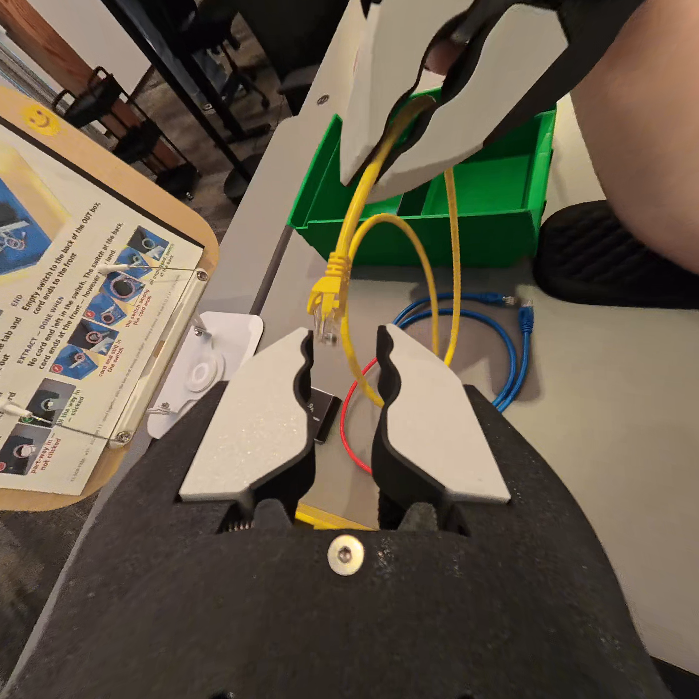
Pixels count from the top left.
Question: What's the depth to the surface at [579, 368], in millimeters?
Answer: ~292 mm

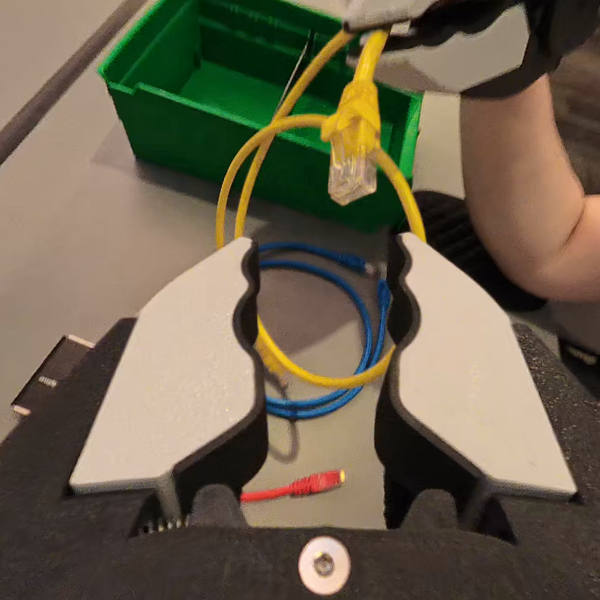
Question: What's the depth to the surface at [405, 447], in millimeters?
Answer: ~72 mm

